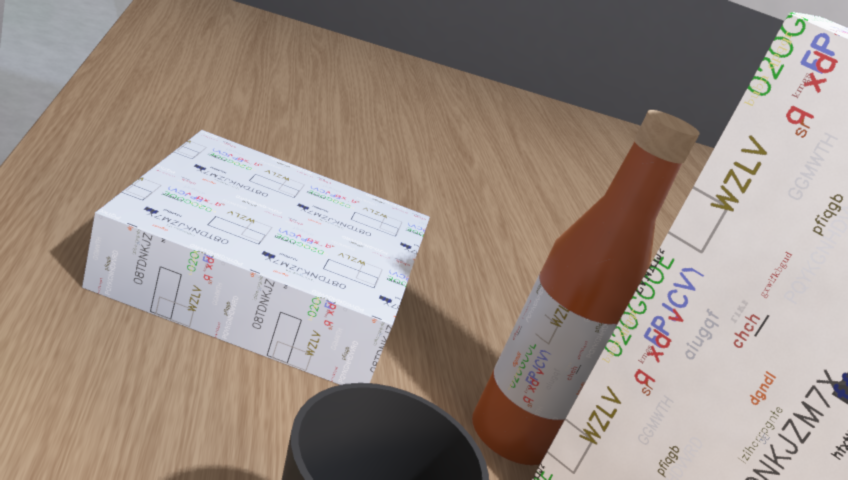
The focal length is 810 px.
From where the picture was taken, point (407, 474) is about 14.3 inches away.
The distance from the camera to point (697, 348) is 15.8 inches.
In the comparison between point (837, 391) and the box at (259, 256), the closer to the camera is point (837, 391).
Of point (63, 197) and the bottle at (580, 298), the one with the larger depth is point (63, 197).
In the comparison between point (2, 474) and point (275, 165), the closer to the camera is point (2, 474).
